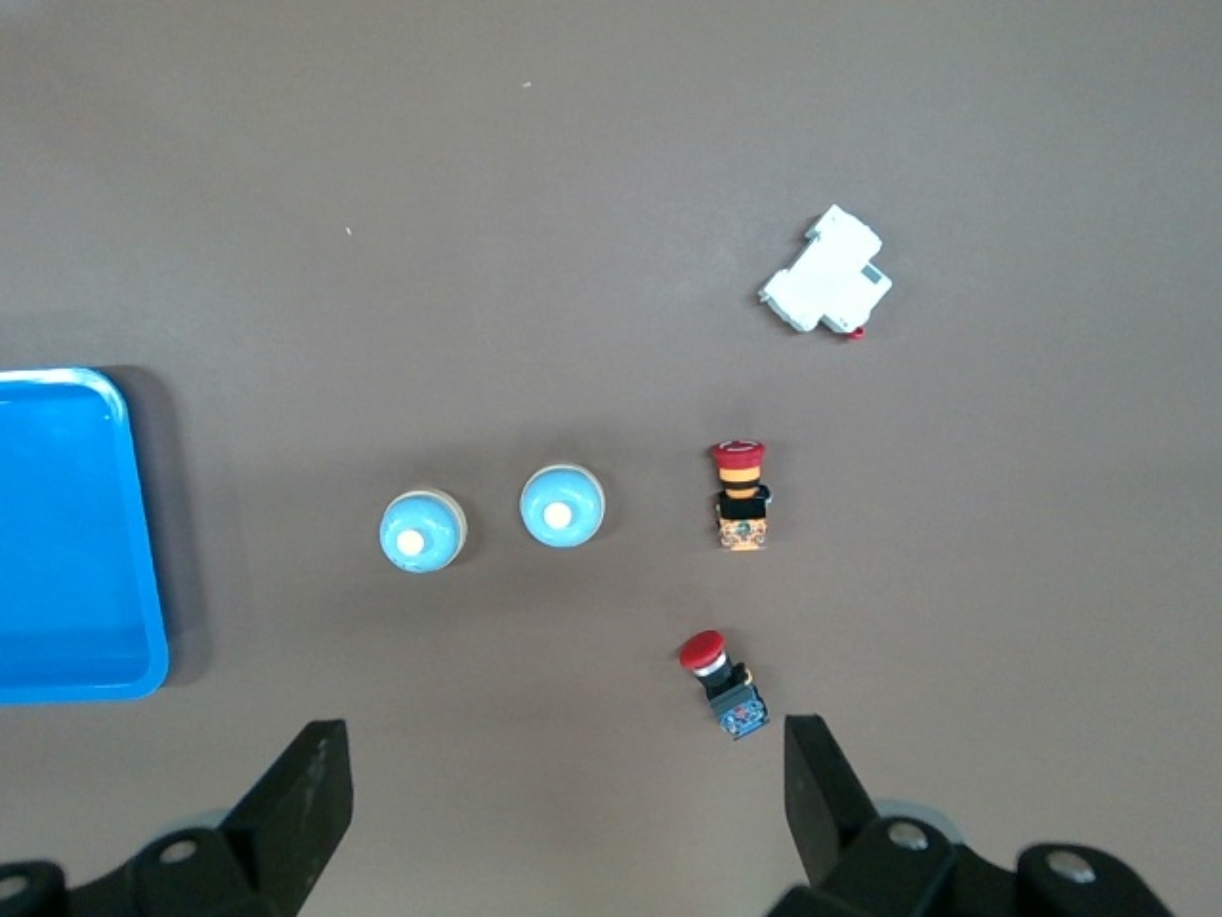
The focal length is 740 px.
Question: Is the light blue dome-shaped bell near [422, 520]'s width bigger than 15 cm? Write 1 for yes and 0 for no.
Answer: 0

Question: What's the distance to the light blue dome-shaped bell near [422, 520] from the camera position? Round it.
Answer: approximately 53 cm

